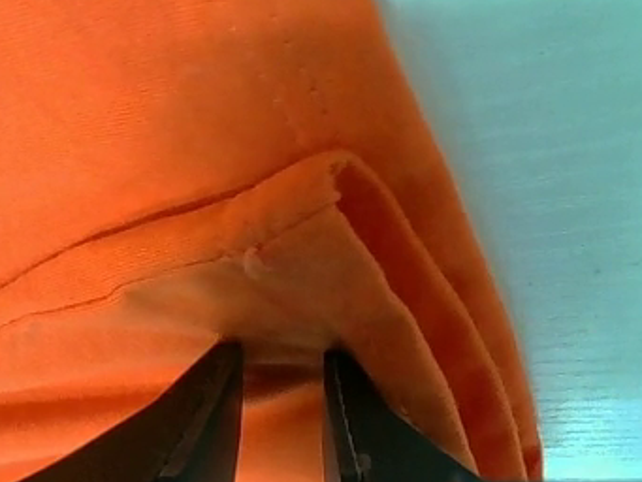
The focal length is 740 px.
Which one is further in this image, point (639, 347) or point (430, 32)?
point (639, 347)

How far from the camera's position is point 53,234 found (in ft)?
0.436

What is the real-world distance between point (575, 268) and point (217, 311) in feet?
0.206

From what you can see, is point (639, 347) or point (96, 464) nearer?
point (96, 464)

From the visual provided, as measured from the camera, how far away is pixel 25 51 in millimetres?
108

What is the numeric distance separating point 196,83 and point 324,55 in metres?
0.020

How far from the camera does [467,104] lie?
105 millimetres

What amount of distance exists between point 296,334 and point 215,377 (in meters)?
0.020

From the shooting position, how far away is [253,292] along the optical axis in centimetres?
12.7

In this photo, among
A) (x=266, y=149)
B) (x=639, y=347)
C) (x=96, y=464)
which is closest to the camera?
(x=96, y=464)

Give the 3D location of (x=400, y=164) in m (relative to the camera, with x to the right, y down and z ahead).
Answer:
(0.012, -0.011, 0.113)

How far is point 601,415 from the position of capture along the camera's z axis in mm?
154

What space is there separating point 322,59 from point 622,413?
0.101 m

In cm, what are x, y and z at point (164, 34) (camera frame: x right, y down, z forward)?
(-2.2, -2.9, 10.4)

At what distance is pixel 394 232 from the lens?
0.118 metres

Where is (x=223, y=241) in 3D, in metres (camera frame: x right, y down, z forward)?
(-0.016, 0.000, 0.120)

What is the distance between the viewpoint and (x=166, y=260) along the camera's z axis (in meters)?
0.125

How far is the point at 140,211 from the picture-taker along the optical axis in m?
0.126

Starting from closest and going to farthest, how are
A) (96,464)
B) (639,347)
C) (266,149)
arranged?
(96,464) → (266,149) → (639,347)

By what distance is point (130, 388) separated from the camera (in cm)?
15.4

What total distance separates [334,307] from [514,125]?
1.68 inches

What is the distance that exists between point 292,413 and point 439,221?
0.185ft

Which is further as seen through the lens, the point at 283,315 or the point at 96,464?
the point at 283,315
